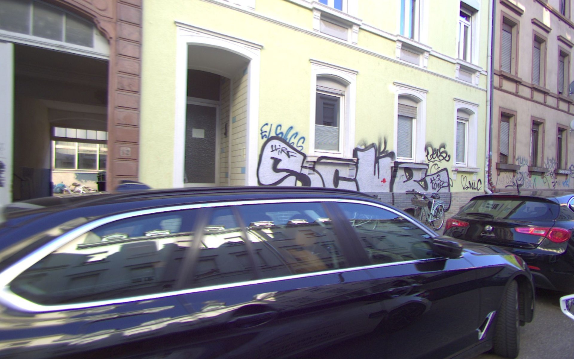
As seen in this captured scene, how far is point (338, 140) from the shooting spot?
286 inches

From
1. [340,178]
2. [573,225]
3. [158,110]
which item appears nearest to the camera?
[573,225]

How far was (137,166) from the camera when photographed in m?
4.86

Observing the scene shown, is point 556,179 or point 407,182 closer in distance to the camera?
point 407,182

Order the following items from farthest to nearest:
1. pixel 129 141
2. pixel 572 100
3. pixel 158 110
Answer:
pixel 572 100 > pixel 158 110 > pixel 129 141

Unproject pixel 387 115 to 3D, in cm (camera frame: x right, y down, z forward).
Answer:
(260, -167, 780)

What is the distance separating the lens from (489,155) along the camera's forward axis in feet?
34.7

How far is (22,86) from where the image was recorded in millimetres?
8846

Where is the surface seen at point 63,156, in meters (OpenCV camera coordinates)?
(-16.12, -1.70, 21.02)

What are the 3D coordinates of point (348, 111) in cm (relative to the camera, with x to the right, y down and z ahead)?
(143, -163, 711)

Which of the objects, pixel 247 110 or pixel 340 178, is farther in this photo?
pixel 340 178

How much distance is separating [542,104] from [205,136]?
14.2 meters

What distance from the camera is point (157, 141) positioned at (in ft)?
16.4

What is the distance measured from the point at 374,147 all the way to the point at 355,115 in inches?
38.6

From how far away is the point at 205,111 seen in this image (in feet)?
26.0

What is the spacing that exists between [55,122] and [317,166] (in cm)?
1306

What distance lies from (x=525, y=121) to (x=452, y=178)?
556 centimetres

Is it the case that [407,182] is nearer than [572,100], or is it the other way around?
[407,182]

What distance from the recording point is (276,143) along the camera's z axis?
6174 millimetres

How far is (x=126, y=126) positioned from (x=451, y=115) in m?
9.00

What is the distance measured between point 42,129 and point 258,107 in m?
11.5

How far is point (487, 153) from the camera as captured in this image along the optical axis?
1022cm

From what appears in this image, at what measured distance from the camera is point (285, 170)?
630 centimetres
